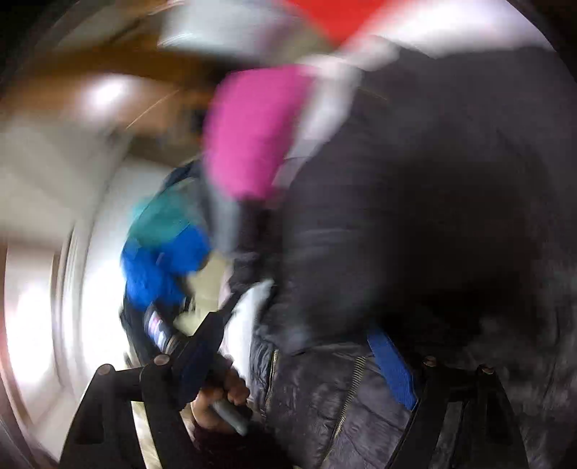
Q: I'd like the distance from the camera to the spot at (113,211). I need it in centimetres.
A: Roughly 295.6 cm
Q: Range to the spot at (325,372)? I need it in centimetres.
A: Roughly 19.4 cm
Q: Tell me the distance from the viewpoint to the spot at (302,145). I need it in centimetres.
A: Roughly 41.1 cm
